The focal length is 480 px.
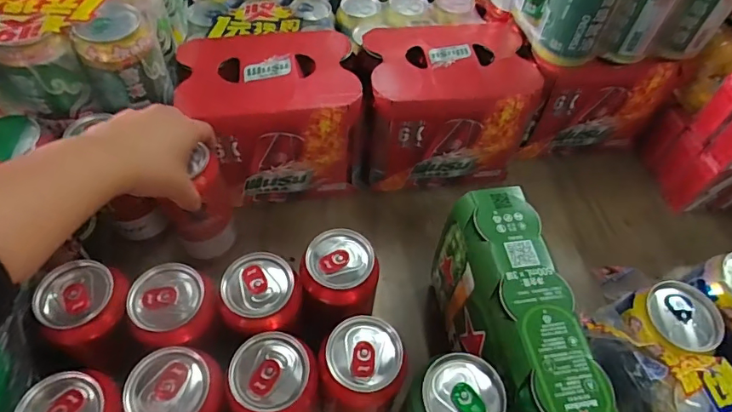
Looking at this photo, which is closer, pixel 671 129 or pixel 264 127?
pixel 264 127

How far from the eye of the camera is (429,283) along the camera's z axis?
1.761 feet

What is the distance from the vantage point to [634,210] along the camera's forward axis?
0.605m

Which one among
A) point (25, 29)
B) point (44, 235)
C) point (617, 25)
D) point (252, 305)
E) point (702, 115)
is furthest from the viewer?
point (702, 115)

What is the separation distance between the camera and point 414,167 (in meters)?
0.564

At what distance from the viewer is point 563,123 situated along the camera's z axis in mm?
581

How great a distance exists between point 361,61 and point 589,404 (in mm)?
394

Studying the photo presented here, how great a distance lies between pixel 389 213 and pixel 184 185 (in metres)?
0.274

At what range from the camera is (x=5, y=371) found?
0.316m

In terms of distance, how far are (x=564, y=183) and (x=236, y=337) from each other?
1.552ft

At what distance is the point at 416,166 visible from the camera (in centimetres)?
56.5

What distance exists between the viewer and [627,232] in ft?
1.934

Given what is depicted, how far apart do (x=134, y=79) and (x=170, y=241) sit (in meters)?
0.198

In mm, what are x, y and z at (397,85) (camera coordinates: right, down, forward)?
(32, -124, 491)

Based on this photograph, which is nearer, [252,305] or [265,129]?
[252,305]

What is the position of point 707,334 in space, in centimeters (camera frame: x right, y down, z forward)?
(25.1, 9.4, 35.1)

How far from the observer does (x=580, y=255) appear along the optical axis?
0.591 m

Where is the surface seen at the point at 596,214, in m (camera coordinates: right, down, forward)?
(0.295, 0.010, 0.611)

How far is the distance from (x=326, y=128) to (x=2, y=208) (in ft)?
0.961

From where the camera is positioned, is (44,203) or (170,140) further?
(170,140)

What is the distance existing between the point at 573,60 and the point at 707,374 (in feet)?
1.088

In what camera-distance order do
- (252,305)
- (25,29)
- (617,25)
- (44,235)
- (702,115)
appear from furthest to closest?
(702,115) > (617,25) > (25,29) > (252,305) > (44,235)

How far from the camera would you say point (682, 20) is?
499 mm
